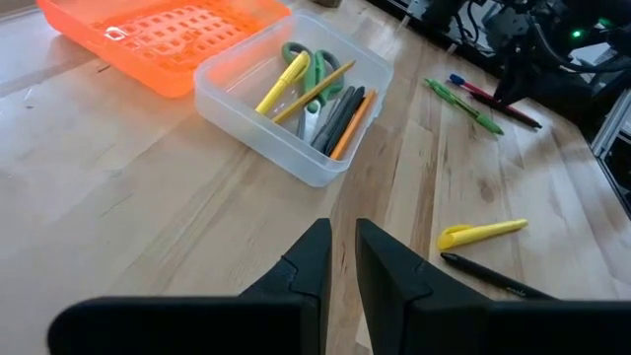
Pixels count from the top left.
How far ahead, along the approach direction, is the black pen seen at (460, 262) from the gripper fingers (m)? 0.125 metres
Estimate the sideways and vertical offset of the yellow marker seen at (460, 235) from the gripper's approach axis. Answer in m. right by 0.113 metres / down by 0.083 metres
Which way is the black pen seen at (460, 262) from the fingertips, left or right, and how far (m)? right by 0.106 metres
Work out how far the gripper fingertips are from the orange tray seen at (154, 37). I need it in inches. 11.2 inches
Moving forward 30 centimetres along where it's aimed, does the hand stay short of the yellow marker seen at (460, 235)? no
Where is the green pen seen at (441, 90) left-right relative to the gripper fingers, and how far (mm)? right by 174 millimetres
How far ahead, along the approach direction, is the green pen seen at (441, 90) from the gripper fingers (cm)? 40.1 centimetres
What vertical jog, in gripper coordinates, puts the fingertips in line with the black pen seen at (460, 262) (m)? down by 0.096 metres
